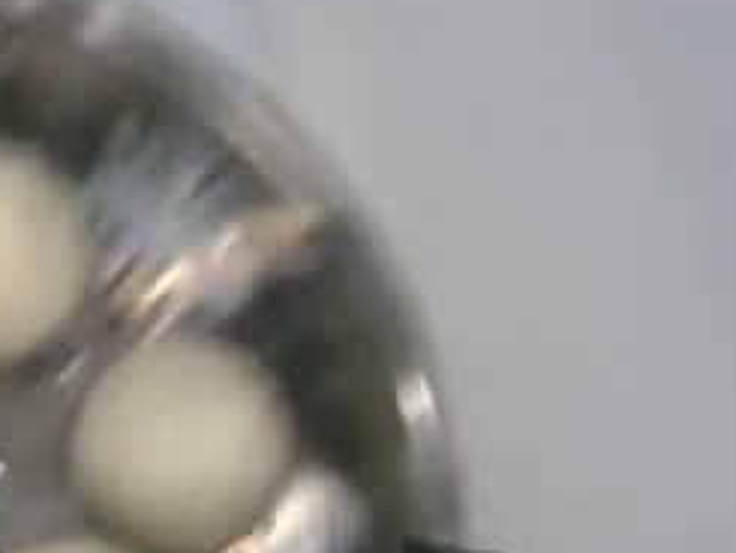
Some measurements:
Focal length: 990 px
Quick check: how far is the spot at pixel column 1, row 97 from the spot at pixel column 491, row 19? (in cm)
Somewhere around 30.9 cm.

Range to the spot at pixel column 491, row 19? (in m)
The depth is 0.575 m.

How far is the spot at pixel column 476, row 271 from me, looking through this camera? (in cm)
The depth is 56.9 cm.

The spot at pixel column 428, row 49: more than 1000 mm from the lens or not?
no

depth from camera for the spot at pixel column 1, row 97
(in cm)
The camera is 34.9 cm from the spot at pixel column 1, row 97.

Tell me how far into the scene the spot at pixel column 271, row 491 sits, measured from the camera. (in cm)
Roughly 32.3 cm from the viewpoint.

